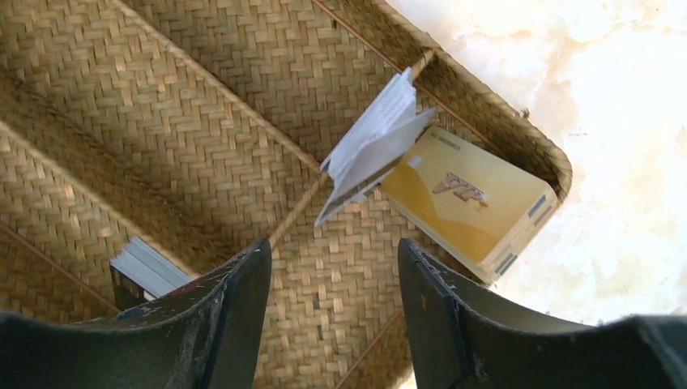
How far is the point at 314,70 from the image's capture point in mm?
232

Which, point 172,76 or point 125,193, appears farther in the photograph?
point 172,76

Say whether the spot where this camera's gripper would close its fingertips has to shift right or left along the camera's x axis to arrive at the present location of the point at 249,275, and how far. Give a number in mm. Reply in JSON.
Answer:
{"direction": "left", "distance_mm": 26}

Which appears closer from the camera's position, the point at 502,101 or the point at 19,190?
the point at 502,101

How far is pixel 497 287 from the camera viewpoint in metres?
0.247

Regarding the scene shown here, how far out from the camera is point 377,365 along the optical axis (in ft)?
0.734

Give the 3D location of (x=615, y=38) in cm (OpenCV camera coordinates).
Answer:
(18.3, -10.7, 23.3)

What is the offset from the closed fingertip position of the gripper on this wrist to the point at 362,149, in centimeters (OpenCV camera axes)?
(1.2, -4.1, 0.6)

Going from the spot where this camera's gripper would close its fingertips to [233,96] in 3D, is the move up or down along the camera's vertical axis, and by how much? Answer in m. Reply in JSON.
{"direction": "up", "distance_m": 0.070}

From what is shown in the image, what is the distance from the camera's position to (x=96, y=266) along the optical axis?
0.787 feet

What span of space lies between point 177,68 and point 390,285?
0.672 feet

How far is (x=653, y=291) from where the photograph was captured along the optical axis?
0.249 m

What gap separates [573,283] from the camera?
0.812ft

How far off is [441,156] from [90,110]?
232 millimetres

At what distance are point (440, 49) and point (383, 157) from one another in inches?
2.37

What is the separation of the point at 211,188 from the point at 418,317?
0.578 feet

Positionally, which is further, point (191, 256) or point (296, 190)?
point (296, 190)

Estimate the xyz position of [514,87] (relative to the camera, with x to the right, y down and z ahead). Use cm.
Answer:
(11.6, -7.4, 23.5)

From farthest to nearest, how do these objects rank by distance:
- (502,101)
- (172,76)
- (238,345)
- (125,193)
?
(172,76) > (125,193) > (502,101) > (238,345)

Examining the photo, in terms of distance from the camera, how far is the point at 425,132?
231mm

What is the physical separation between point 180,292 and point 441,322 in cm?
6.6

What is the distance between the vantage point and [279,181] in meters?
0.238

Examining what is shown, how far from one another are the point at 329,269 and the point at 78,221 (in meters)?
0.175

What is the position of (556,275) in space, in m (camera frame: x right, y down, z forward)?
(0.152, 0.056, 0.247)

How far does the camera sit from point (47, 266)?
23.3 centimetres

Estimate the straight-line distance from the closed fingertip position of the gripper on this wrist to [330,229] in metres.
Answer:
0.092

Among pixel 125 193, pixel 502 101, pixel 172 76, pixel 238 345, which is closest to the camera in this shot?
pixel 238 345
